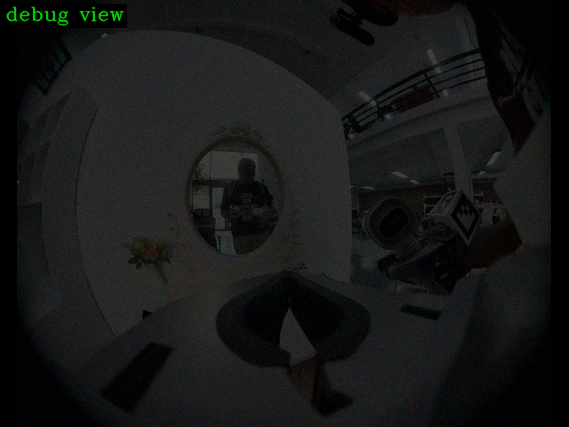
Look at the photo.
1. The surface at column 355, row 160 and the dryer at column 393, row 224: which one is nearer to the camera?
dryer at column 393, row 224
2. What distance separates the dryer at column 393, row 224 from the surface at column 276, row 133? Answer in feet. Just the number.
2.2
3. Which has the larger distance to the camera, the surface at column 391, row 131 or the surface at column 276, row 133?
surface at column 391, row 131
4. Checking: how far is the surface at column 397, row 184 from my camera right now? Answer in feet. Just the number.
15.4
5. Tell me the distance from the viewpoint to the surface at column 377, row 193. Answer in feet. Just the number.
17.1
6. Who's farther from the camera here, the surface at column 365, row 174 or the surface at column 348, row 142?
surface at column 365, row 174
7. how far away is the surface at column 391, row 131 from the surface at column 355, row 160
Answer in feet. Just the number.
4.4
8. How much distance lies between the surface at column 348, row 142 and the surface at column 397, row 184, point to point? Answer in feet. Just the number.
13.9
